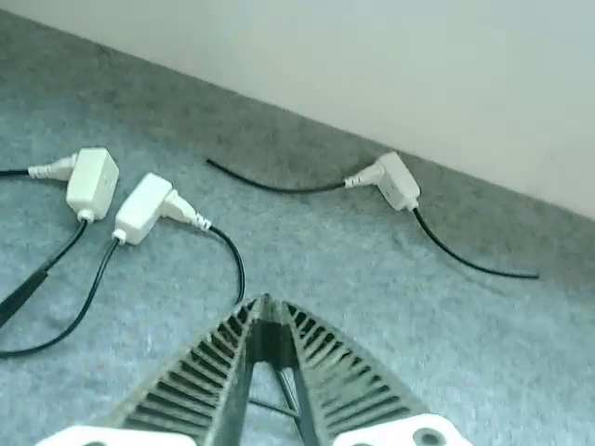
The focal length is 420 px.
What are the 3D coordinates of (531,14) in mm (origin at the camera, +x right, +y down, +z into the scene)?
(157, -148, 297)

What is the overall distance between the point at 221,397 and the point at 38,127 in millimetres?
345

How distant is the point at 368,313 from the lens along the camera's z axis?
0.330m

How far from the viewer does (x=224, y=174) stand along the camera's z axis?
36.2 centimetres

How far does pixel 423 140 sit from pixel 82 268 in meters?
0.317

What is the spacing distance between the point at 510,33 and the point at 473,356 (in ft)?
0.812

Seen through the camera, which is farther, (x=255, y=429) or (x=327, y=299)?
(x=327, y=299)

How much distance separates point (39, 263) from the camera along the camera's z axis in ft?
0.949

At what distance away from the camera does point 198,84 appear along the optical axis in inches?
16.04

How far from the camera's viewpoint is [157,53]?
0.399 meters

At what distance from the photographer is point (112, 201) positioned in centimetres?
32.6

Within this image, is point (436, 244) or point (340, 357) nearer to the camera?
point (340, 357)

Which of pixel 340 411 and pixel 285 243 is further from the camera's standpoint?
pixel 285 243

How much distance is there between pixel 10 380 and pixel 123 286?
0.272ft

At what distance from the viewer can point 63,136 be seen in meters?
0.343

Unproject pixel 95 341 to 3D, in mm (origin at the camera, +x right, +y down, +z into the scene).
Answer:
(-139, 76, 273)

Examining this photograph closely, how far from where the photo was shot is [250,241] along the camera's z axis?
13.24 inches

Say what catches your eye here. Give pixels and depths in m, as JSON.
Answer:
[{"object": "grey table", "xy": [482, 354], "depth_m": 0.336}]
